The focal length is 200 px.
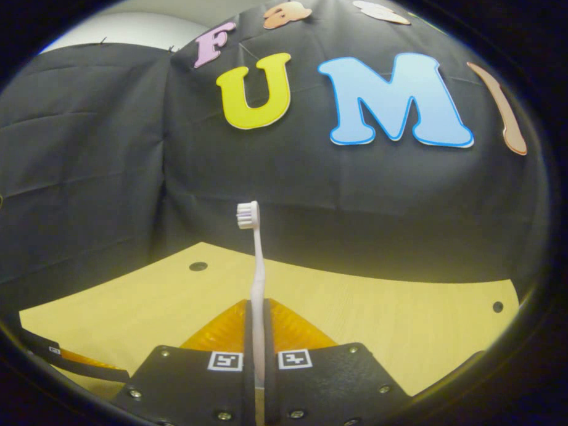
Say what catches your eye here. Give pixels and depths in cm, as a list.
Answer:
- toothbrush (258, 289): 14.3 cm

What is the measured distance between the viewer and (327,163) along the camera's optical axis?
490 millimetres

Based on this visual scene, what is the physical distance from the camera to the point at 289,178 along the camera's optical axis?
0.552 metres

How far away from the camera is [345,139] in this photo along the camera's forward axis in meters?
0.452

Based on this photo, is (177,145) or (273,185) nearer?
(273,185)

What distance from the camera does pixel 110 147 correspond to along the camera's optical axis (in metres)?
0.568

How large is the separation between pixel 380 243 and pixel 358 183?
0.176 meters

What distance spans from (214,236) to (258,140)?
0.450 meters

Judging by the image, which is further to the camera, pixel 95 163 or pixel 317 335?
pixel 95 163

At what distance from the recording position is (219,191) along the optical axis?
0.692 metres

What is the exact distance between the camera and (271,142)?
1.831 ft

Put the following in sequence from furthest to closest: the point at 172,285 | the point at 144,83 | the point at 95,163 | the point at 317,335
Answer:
1. the point at 144,83
2. the point at 95,163
3. the point at 172,285
4. the point at 317,335

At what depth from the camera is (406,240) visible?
0.414 m

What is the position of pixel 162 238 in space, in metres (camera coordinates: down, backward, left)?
(0.154, -0.900, 0.639)

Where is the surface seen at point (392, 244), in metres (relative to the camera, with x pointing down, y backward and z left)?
(0.086, -0.435, -0.272)

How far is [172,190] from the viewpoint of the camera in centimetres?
84.7

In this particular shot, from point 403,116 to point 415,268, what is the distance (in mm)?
417

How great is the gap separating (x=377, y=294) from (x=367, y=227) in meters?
0.186
